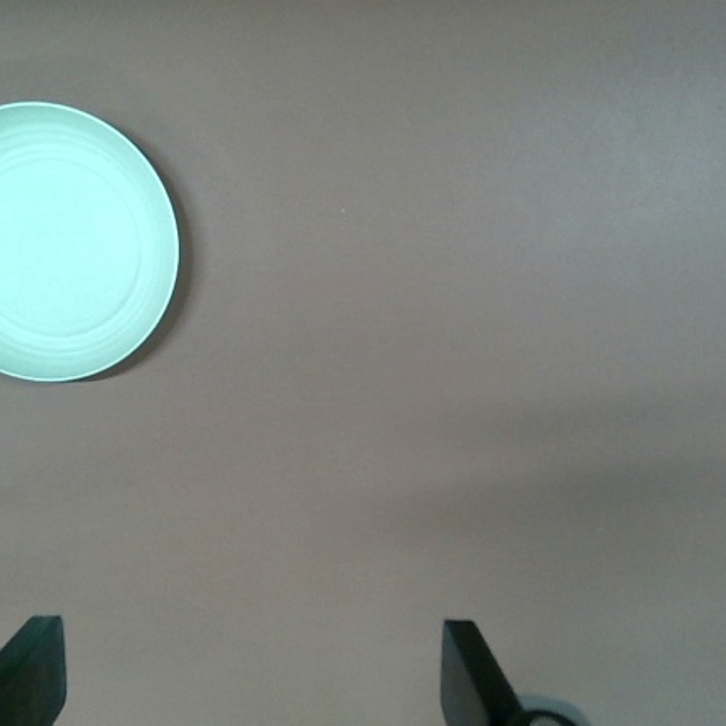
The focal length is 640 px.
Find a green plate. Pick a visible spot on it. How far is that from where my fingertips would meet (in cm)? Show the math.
Where the fingertips would meet: at (260, 632), depth ~ 16.4 cm
Green plate: at (42, 246), depth ~ 55.0 cm
Forward = object depth - fingertip depth = 55.0 - 16.4 = 38.6 cm
Right of the fingertips ~ -21.3 cm
Down from the fingertips ~ -19.1 cm
Total distance = sqrt(forward**2 + right**2 + down**2) = sqrt(38.6**2 + (-21.3)**2 + (-19.1)**2) = 48.0 cm
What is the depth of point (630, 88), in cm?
54.1
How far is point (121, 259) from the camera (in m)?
0.553
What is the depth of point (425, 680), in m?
0.634
